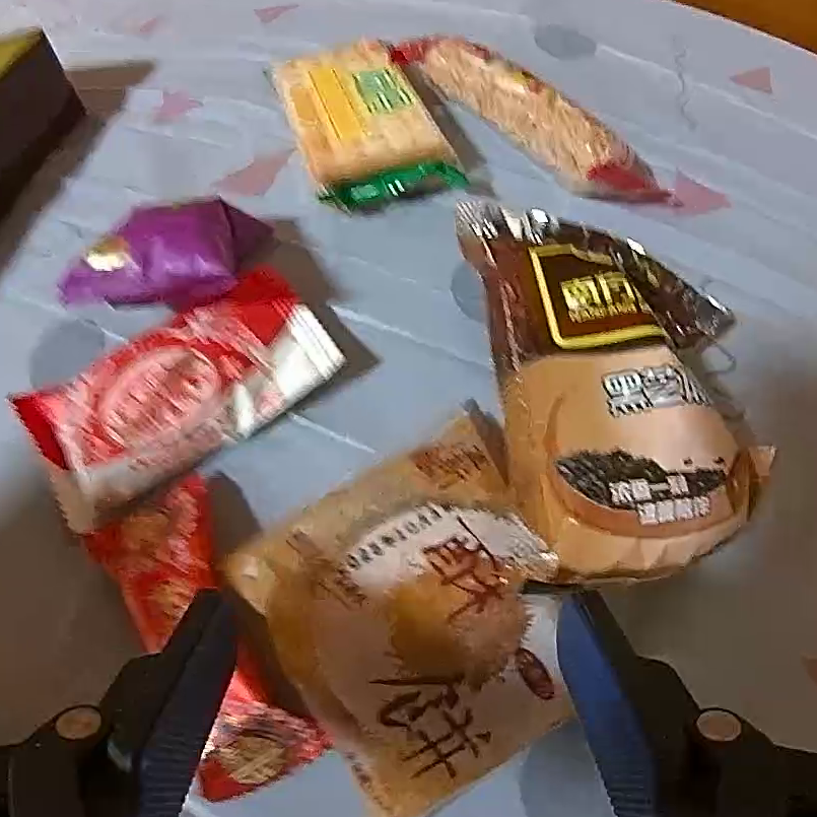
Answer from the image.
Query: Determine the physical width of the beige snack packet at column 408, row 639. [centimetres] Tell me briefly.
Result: About 6.3 centimeters.
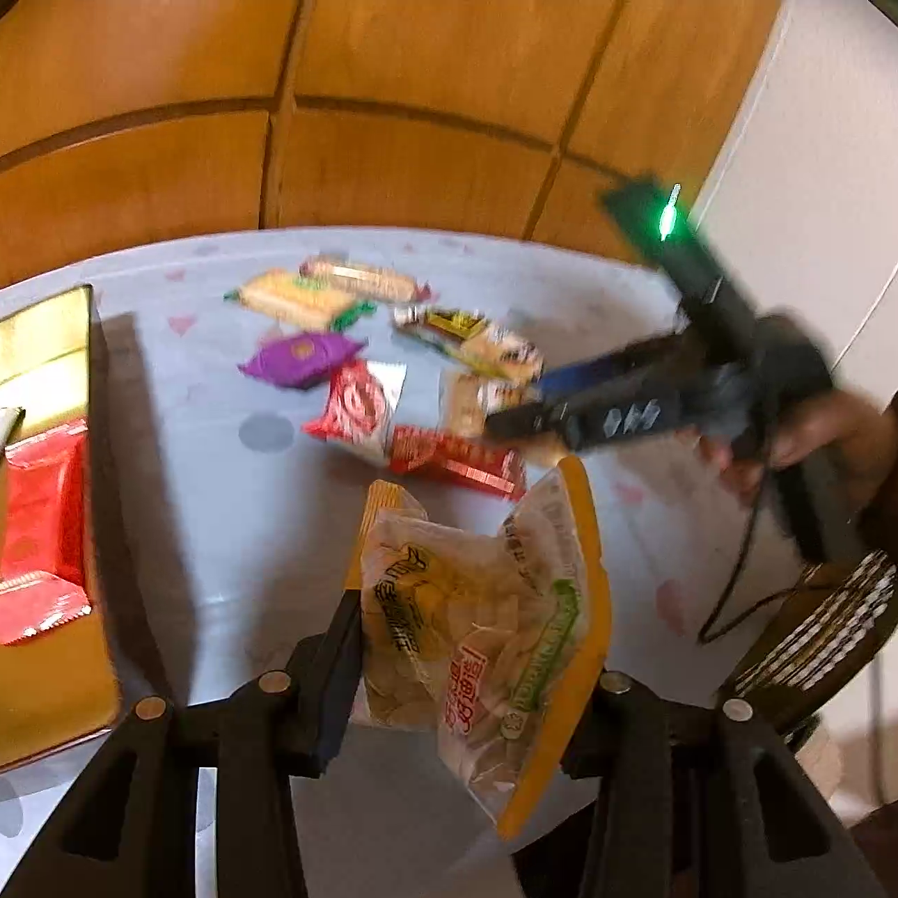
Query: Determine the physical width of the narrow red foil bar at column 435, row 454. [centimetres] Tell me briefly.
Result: About 2.6 centimeters.
